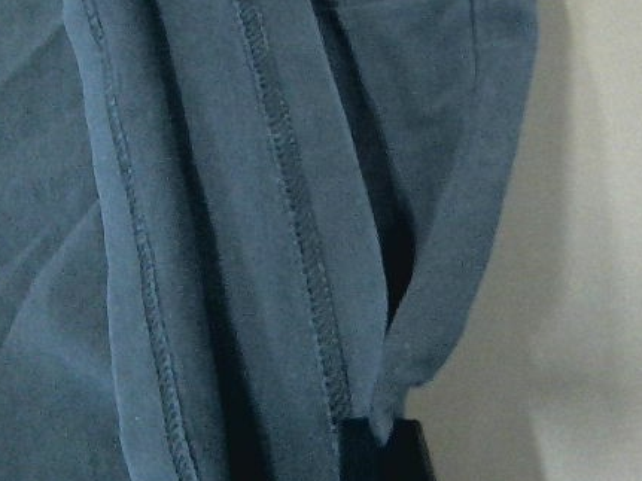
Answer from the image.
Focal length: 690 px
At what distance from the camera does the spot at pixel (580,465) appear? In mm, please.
181

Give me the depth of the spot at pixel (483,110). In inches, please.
8

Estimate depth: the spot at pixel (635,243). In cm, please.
19

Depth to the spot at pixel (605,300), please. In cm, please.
19

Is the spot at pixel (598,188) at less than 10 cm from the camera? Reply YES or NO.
NO

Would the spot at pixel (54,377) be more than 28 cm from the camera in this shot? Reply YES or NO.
NO

